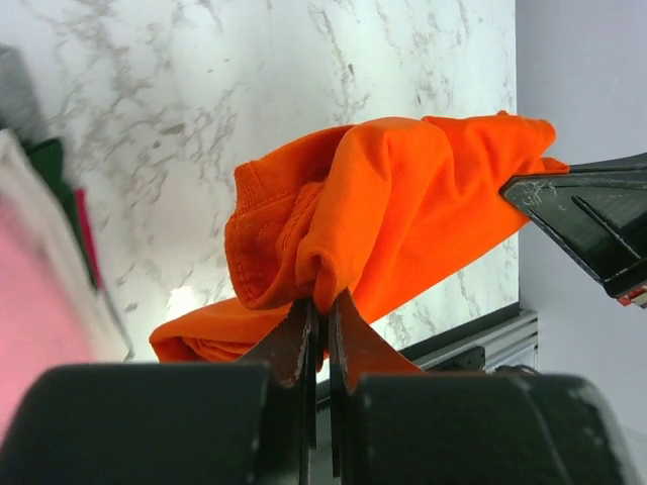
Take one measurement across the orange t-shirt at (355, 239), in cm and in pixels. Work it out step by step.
Physical span ≈ 8.6 cm
Edge pixels: (325, 129), (377, 319)
Apparent span = √((377 - 325)² + (319 - 129)²) = 197 px
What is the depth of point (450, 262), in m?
0.210
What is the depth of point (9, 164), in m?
0.247
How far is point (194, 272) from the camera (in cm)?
38.9
